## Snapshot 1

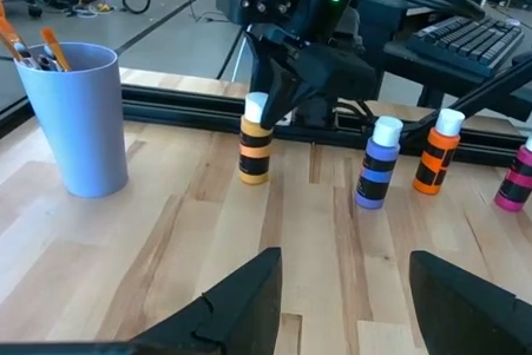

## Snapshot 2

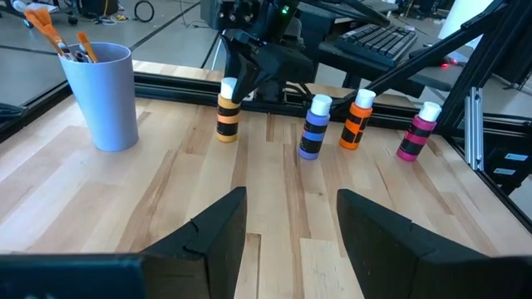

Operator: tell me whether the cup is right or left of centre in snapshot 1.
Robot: left
